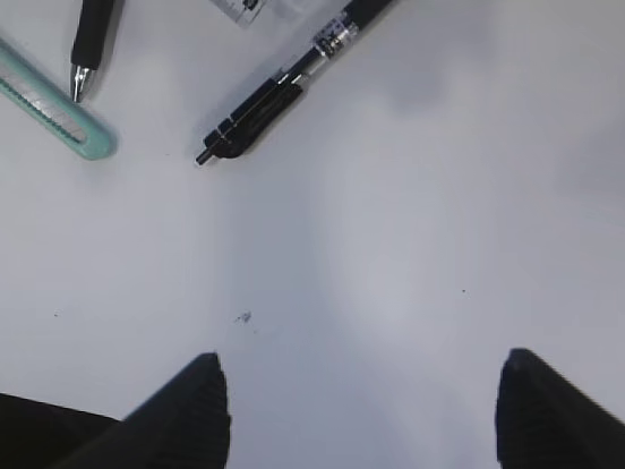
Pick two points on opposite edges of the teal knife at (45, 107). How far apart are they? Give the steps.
True size ~ 1.7 cm
Edge pixels: (35, 119), (61, 89)
Size in the image = sqrt((61 - 35)**2 + (119 - 89)**2) = 40 px
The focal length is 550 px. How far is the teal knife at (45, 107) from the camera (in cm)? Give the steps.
Distance = focal length * true size / size in the image = 550 * 1.7 / 40 = 23.4 cm
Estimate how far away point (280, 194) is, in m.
0.268
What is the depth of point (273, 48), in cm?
25.1
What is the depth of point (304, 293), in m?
0.281
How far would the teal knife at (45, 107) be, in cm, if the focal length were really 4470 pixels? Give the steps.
Distance = focal length * true size / size in the image = 4470 * 1.7 / 40 = 190.0 cm
